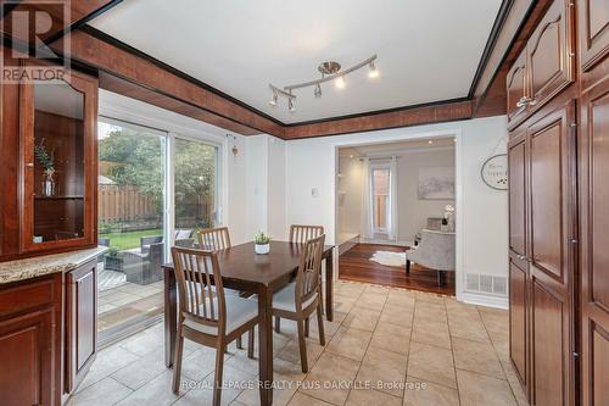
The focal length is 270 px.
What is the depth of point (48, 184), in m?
1.907
